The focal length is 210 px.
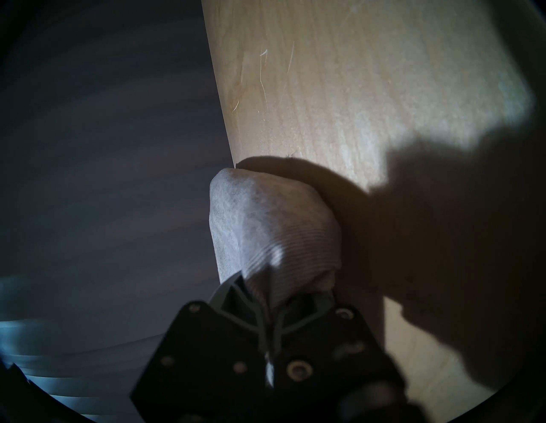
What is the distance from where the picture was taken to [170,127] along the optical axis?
69.4 cm

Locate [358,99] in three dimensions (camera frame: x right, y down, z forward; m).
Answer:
(0.034, -0.042, 0.074)

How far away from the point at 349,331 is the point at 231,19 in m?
0.244

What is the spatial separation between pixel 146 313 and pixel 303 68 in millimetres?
1041

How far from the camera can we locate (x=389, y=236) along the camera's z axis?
0.260ft

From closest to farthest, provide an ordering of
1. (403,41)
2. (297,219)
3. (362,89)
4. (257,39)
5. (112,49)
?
1. (403,41)
2. (362,89)
3. (297,219)
4. (257,39)
5. (112,49)

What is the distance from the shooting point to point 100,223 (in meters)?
0.683

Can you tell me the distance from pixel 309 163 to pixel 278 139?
0.136 feet

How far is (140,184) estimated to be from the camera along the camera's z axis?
704mm

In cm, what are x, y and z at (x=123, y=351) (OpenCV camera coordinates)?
(-68.5, 65.7, 81.4)

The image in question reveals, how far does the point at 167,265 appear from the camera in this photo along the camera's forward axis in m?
0.806

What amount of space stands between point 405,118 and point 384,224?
1.59 inches

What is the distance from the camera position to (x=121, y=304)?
77.3 centimetres

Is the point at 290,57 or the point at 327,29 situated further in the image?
the point at 290,57

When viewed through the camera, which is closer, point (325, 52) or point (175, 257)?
point (325, 52)

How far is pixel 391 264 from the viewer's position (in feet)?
0.268

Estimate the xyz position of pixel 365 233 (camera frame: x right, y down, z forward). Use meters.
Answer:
(0.043, 0.011, 0.092)

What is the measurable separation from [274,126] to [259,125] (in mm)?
33

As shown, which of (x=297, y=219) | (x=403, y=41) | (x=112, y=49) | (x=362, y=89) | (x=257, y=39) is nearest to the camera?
(x=403, y=41)

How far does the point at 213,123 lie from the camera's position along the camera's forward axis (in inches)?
29.26

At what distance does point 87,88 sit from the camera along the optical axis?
55.9 centimetres

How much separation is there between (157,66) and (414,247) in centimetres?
87.0

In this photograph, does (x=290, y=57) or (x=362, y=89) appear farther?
(x=290, y=57)
